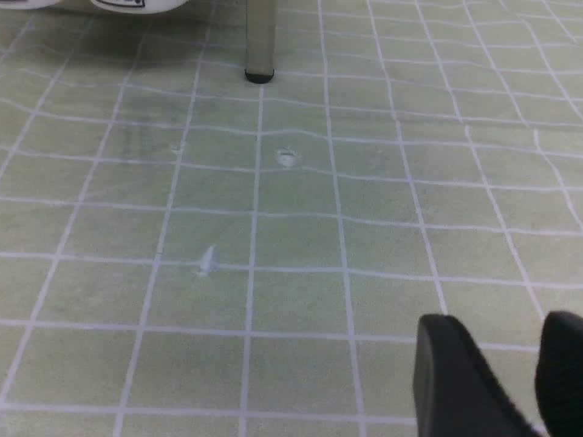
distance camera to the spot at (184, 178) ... 32.7 cm
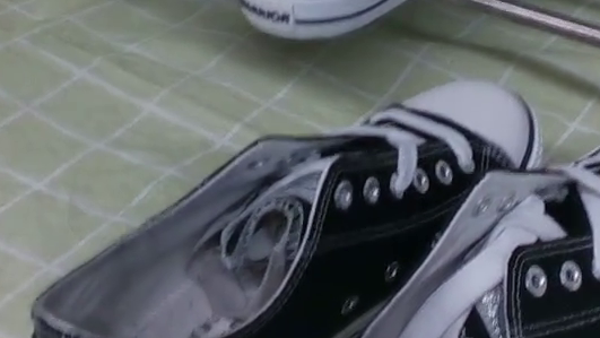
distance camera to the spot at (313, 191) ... 35.7 cm
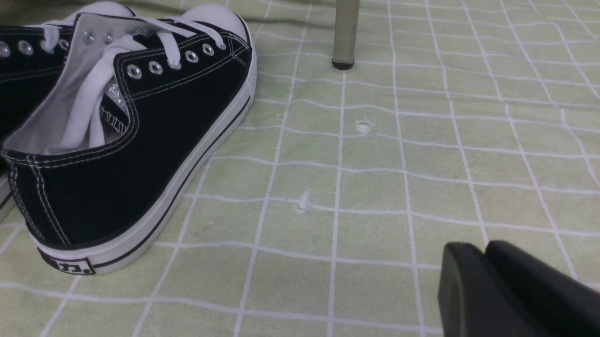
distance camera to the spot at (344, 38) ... 39.9 cm
